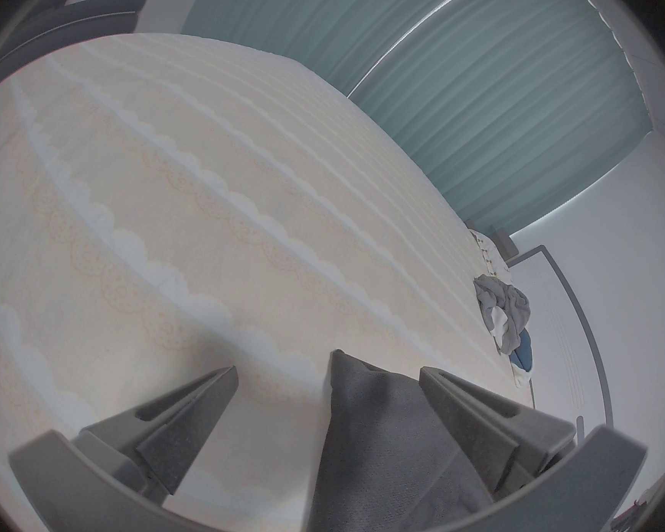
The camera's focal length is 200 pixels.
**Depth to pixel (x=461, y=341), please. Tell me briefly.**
Close to 27.2 centimetres.

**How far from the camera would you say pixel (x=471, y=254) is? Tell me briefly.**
75.4 centimetres from the camera.

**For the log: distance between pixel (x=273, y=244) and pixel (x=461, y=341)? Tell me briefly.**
It's about 31.1 centimetres.

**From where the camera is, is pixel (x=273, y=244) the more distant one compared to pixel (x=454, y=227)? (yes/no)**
No

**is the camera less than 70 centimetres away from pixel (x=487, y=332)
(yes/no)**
Yes

